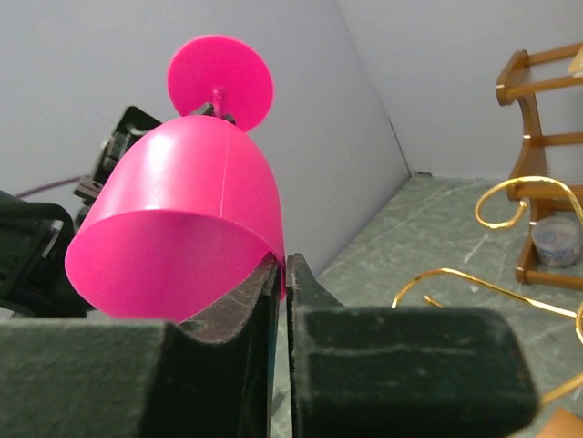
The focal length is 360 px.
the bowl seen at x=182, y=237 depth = 14.4 centimetres.
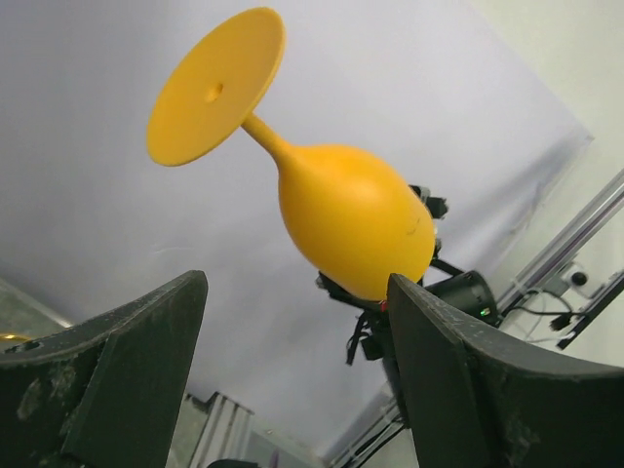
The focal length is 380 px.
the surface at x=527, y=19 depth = 66.2 centimetres.
